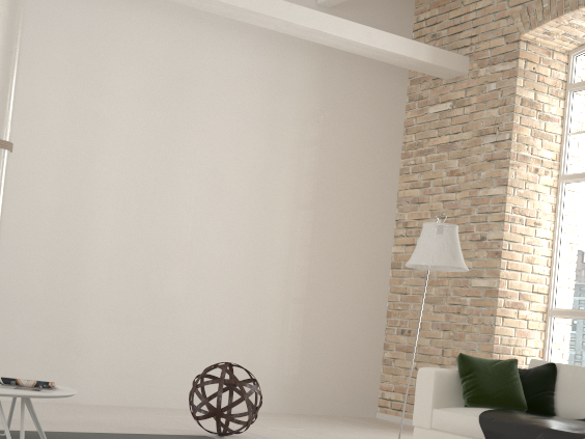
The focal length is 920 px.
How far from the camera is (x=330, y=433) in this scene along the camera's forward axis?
25.2 feet

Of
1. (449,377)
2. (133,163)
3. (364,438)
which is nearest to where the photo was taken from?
(449,377)

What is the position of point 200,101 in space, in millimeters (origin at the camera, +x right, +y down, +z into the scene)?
(-865, -1102, 8708)

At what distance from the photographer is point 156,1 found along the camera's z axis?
8.50m

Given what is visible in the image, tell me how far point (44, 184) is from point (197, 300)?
5.89 ft

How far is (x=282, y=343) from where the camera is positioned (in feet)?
29.8

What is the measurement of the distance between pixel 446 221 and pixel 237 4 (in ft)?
9.89

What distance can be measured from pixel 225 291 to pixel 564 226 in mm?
3252

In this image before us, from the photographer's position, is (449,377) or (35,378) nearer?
(449,377)

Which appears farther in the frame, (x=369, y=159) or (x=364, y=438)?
(x=369, y=159)

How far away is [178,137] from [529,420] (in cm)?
443

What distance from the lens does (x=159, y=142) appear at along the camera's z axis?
27.7ft

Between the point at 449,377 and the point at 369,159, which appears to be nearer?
the point at 449,377

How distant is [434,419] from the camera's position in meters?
5.92

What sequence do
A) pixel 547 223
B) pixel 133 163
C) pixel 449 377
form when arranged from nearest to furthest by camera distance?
pixel 449 377 → pixel 133 163 → pixel 547 223

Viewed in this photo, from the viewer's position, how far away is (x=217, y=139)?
28.8 feet

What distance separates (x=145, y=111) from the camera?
27.5 feet

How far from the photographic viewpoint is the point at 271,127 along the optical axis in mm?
9118

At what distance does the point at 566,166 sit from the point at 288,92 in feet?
9.01

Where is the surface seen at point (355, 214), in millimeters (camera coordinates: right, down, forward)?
(640, -48, 9635)

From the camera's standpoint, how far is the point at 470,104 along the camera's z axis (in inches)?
364

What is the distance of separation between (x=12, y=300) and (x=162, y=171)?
71.2 inches

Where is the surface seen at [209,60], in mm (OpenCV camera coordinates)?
(-791, -1486, 8778)
